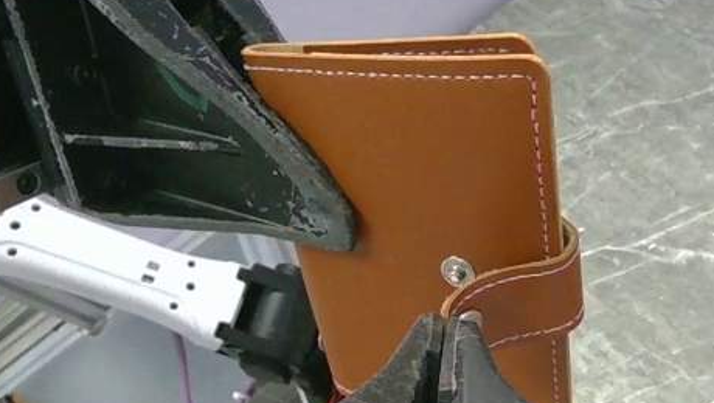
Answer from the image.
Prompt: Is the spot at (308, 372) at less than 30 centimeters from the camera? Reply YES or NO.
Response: NO

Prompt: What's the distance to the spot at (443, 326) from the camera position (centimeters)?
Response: about 13.2 centimeters

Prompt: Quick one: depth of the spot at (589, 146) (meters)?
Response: about 0.627 meters

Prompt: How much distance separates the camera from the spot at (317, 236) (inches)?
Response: about 7.0 inches

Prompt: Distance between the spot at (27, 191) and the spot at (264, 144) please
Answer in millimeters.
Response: about 71 millimeters

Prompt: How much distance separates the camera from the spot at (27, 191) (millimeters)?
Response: about 198 millimeters

